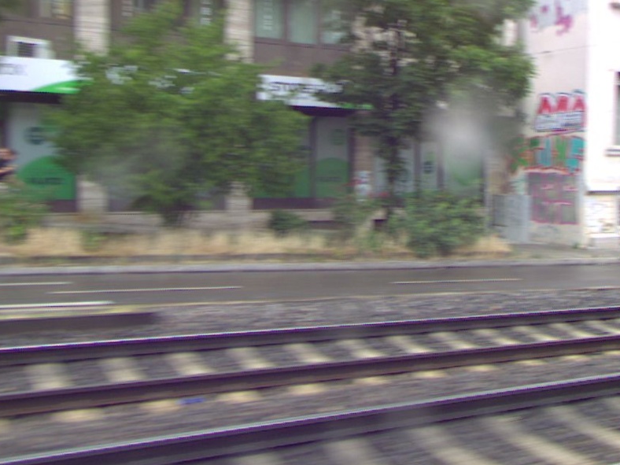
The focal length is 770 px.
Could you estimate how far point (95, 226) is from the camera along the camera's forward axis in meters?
15.3

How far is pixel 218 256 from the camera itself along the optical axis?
15.7 meters

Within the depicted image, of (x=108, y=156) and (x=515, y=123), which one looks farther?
(x=515, y=123)

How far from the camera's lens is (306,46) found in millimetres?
22524

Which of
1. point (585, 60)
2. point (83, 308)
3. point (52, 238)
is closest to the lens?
point (83, 308)

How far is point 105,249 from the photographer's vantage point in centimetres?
1468

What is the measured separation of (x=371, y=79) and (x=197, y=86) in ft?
16.0

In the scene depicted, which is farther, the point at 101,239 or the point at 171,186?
the point at 171,186

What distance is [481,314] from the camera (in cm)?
948

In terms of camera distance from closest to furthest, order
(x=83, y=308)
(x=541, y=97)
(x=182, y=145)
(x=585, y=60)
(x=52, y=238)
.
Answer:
(x=83, y=308) < (x=52, y=238) < (x=182, y=145) < (x=585, y=60) < (x=541, y=97)

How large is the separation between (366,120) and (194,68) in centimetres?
474

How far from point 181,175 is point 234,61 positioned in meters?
2.41

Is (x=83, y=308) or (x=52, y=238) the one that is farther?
(x=52, y=238)

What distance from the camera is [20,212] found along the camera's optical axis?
15011mm

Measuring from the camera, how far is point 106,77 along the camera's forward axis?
14.3m

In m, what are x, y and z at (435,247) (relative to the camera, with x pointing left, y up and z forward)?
(-2.94, -0.34, 18.06)

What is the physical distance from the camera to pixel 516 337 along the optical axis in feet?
26.1

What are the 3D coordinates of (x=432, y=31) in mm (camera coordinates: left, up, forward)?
(-2812, 4444, 17576)

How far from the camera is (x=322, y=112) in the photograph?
22982mm

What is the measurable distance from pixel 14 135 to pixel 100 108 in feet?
18.7

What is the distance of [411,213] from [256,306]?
968cm

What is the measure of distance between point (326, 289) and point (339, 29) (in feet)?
34.0

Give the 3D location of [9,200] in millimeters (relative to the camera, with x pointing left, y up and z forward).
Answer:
(5746, 595, 15018)
